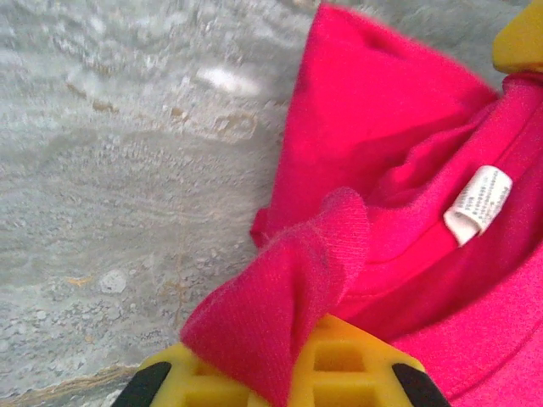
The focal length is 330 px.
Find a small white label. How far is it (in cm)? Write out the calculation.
Position in the image: (481, 199)
Opposite edges: (460, 192), (494, 218)
Size in pixels = √((494 - 460)² + (218 - 192)²) = 43 px
Real size ≈ 1.4 cm
Depth = focal length · real size / size in pixels = 330 · 1.4 / 43 = 10.7 cm
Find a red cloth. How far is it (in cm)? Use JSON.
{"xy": [393, 126], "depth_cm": 14.8}
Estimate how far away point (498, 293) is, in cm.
10.1
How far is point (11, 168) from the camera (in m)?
0.143
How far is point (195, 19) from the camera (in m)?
0.180
